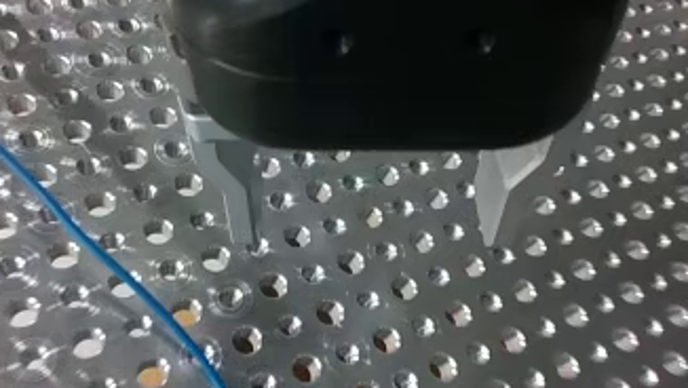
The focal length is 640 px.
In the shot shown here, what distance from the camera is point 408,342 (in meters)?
0.207

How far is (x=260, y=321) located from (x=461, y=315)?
0.226ft

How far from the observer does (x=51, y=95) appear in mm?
214

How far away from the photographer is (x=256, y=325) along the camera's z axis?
0.642 ft

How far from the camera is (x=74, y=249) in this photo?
191 mm

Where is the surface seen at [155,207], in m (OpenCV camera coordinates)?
(-0.061, 0.004, 0.205)

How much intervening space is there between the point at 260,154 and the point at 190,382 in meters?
0.081

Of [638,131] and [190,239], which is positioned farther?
[638,131]

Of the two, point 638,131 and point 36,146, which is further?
point 638,131

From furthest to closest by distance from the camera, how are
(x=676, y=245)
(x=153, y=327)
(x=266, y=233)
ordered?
(x=676, y=245) > (x=266, y=233) > (x=153, y=327)

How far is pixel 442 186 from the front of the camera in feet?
0.792

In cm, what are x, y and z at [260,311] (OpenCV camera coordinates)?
(-2.6, 3.6, 19.8)

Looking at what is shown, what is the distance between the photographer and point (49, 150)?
204mm

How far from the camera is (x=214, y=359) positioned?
0.187m

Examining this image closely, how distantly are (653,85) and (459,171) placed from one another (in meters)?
0.127

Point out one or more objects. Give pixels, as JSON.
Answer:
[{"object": "cable", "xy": [60, 209]}]

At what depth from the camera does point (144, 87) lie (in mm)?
226

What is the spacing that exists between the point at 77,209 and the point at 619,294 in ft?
0.628
